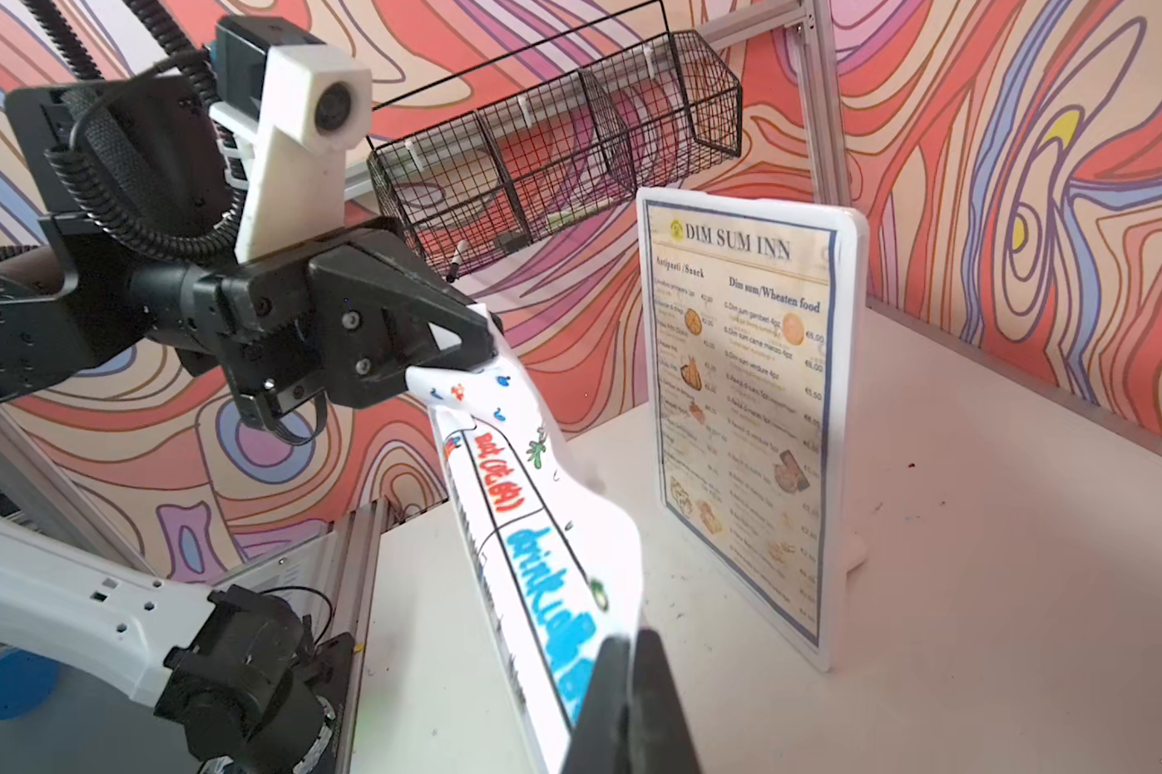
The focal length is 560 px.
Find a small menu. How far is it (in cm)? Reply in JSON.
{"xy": [739, 277], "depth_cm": 39.1}
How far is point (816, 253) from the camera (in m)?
0.325
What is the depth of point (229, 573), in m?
0.736
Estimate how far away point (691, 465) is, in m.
0.509
